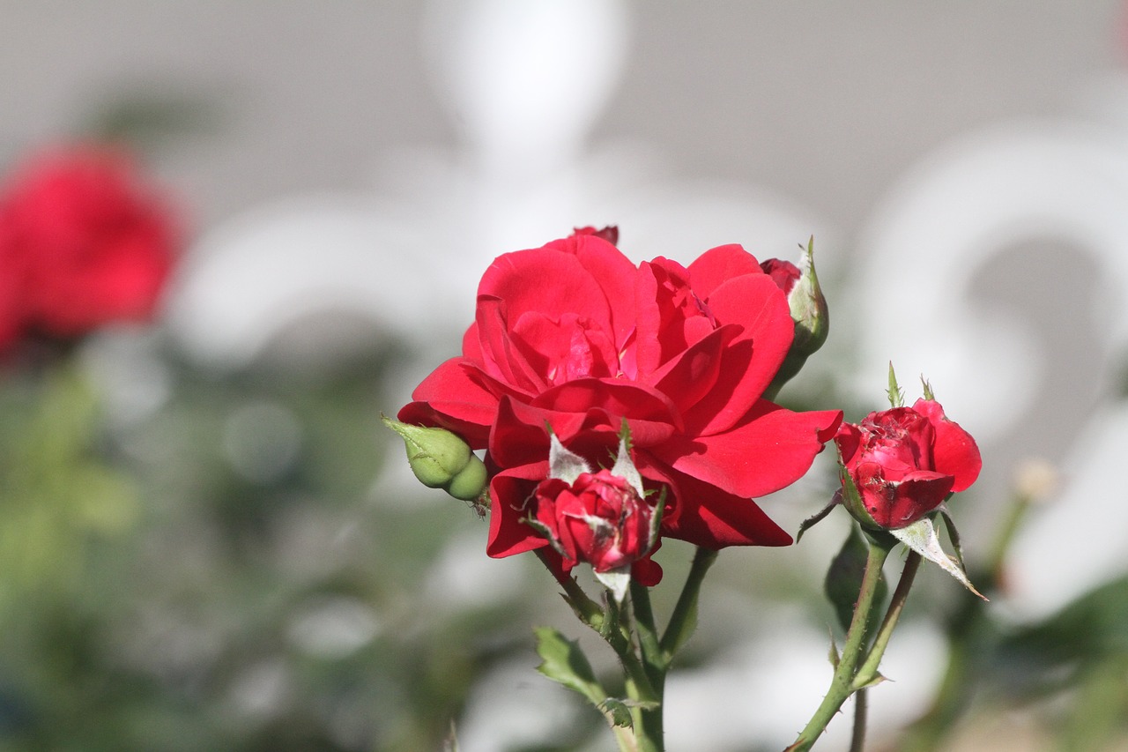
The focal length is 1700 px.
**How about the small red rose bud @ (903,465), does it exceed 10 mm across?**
Yes.

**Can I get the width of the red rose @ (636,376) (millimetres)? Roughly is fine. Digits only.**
65

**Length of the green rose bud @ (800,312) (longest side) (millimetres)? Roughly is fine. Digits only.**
28

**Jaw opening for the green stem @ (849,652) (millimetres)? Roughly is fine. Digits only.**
3

